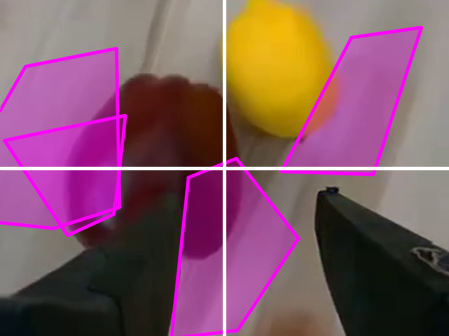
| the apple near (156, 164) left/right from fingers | left by 3.2 centimetres |
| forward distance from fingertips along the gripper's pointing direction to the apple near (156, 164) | 5.6 centimetres |
